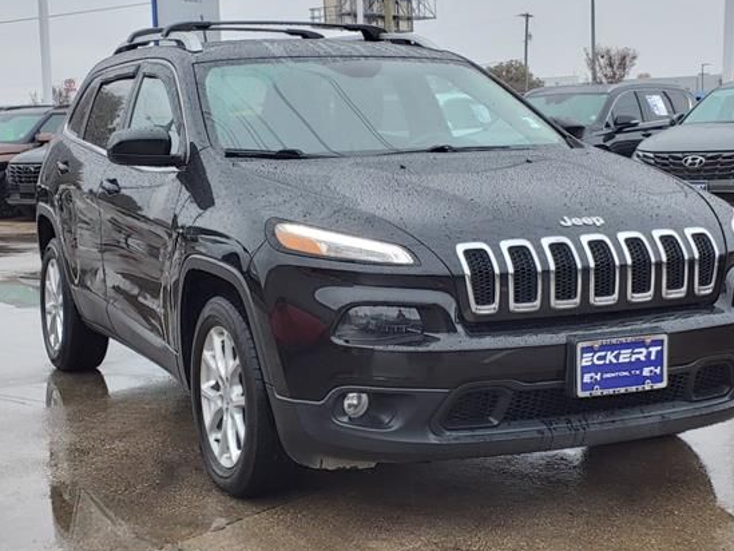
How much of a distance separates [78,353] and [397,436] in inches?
122

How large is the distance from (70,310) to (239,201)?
7.82ft

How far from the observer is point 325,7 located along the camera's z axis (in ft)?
155

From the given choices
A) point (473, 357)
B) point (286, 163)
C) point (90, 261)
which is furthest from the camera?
point (90, 261)

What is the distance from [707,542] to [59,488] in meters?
2.40

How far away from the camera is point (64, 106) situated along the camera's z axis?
56.9 feet

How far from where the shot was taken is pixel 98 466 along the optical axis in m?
4.38

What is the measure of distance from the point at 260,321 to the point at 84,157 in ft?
8.13

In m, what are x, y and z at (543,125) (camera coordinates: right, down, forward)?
(0.83, -0.71, 4.99)

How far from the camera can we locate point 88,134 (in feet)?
18.9

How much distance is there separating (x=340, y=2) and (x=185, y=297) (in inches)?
1737

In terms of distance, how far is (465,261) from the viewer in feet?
10.9

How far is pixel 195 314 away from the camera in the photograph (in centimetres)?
422

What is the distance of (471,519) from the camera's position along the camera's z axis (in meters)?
3.63

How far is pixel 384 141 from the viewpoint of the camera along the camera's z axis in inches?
173

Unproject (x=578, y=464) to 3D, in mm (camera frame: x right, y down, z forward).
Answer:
(828, 741, 4148)

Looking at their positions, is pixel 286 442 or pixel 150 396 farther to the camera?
pixel 150 396

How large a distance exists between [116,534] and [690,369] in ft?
6.62

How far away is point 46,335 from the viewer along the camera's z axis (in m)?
6.23

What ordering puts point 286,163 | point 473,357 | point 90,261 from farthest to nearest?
point 90,261 > point 286,163 > point 473,357

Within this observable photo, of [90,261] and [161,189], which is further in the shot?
[90,261]

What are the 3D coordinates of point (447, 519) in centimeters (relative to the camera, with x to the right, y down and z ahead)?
(27, 84, 364)

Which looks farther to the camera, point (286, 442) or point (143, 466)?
point (143, 466)
